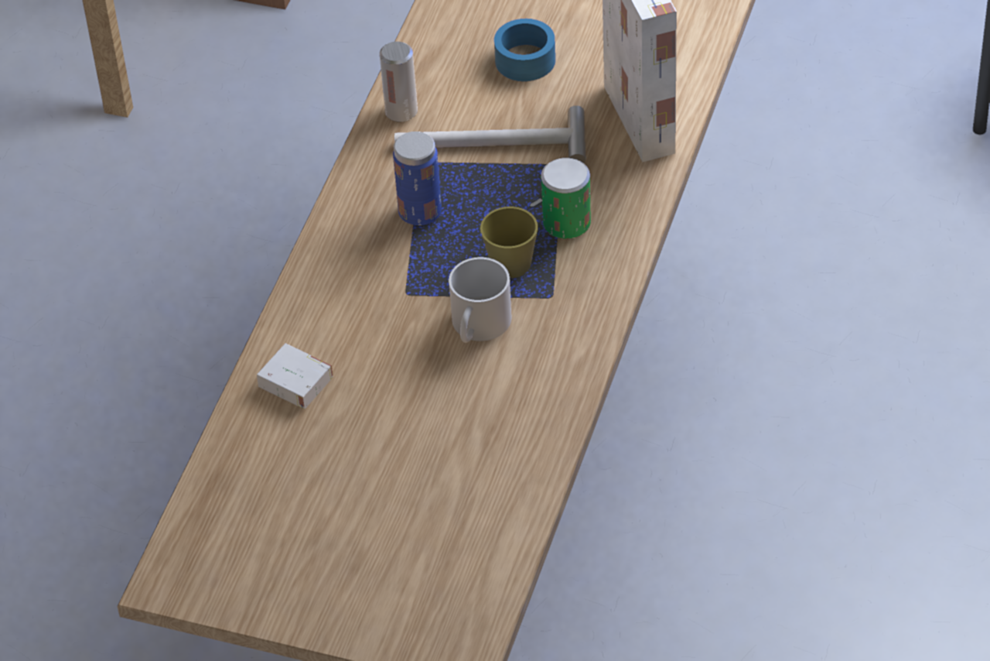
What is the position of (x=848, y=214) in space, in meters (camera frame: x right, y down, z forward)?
(0.693, -0.228, 5.623)

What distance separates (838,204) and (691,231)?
0.30 metres

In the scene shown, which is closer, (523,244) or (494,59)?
(523,244)

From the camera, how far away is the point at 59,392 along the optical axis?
5399 mm

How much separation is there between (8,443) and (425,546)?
1.51 m

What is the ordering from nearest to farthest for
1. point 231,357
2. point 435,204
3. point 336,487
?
point 336,487, point 435,204, point 231,357

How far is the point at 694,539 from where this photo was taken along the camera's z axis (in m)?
5.11

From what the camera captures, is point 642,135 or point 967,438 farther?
point 967,438

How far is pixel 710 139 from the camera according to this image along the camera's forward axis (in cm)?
577.7

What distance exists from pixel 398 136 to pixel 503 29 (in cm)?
27.7

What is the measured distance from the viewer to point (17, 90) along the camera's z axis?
5.96m

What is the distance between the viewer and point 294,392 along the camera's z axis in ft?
13.81

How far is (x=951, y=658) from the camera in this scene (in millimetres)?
4912

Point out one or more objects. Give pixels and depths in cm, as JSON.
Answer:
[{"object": "mug", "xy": [480, 299], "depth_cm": 435.0}, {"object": "jar", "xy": [417, 178], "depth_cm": 438.0}]

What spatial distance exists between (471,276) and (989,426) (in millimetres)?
1349

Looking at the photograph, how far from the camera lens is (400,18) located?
19.878ft

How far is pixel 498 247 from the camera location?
169.94 inches

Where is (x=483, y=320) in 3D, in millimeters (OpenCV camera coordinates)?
(-18, -16, 4264)
